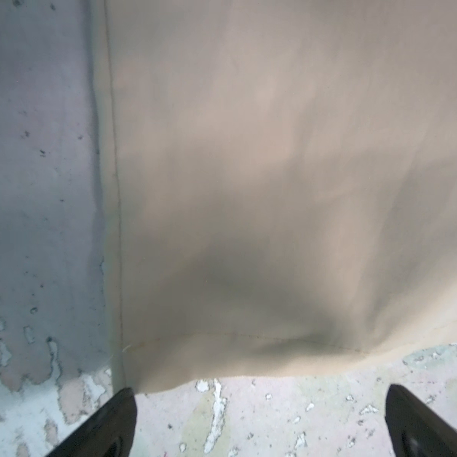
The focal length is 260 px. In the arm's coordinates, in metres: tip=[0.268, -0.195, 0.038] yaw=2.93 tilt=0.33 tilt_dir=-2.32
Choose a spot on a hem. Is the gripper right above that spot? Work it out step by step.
Hem: at (209, 357)
Spot straight below the gripper: (247, 348)
Error right in the image ≈ -0.018 m
Error up in the image ≈ -0.003 m
Image right, in the arm's axes = (cos(yaw), sin(yaw)) = (cos(2.93), sin(2.93)) = (-0.978, 0.210)
Image up, in the arm's axes = (-sin(yaw), cos(yaw)) = (-0.210, -0.978)
Move = error right × image right + error up × image up = -0.018 × (-0.978, 0.210) + (-0.003) × (-0.210, -0.978) = (0.018, -0.001) m
Goal = tip + move = (0.268, -0.195) + (0.018, -0.001) = (0.286, -0.196) m
Distance to move = √(0.018² + (-0.001)²) = 0.018 m
Lined up (within 0.02 m)? 0.018 < 0.02, so yes
